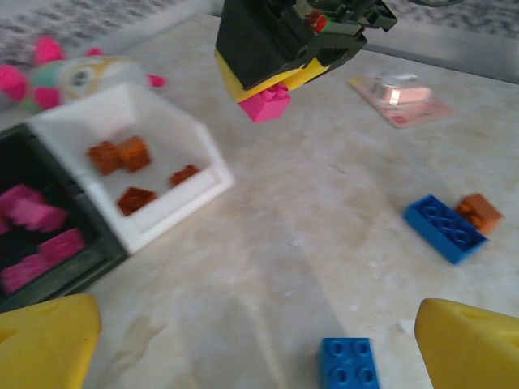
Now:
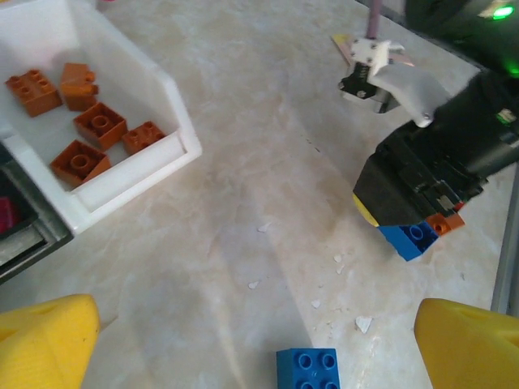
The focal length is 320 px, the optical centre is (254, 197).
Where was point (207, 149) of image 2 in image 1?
[240, 183]
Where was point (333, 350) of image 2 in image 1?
[366, 339]
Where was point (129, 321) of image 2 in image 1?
[176, 328]
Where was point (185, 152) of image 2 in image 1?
[218, 182]
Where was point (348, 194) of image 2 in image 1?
[378, 207]
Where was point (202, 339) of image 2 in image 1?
[242, 343]
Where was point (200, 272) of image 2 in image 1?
[238, 284]
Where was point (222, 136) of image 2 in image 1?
[254, 172]
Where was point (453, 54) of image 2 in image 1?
[473, 74]
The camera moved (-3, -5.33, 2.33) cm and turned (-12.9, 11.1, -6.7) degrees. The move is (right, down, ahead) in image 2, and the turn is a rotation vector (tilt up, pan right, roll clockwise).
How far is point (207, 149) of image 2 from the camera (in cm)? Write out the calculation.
Same point in image 1: (240, 183)
Lens distortion: small
With the camera's turn undone = (240, 183) rotated by (12.9, -11.1, 6.7) degrees = (181, 102)
Parallax in y = 102 - 149 = -47 px
Pixels from centre = 102 - 197 = -95 px
Depth = (focal length · move down - pixels from centre · move ahead) / parallax = (320 · (-5.33) - (-95) · 2.33) / (-47) = (-1705.6 - (-221.35)) / (-47) = -1484.25 / (-47) = 31.6 cm
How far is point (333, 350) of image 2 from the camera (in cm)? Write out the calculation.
Same point in image 1: (366, 339)
Lens distortion: small
With the camera's turn undone = (366, 339) rotated by (12.9, -11.1, 6.7) degrees = (283, 263)
Parallax in y = 263 - 350 = -87 px
Pixels from centre = 263 - 197 = 66 px
Depth = (focal length · move down - pixels from centre · move ahead) / parallax = (320 · (-5.33) - 66 · 2.33) / (-87) = (-1705.6 - 153.78) / (-87) = -1859.38 / (-87) = 21.4 cm
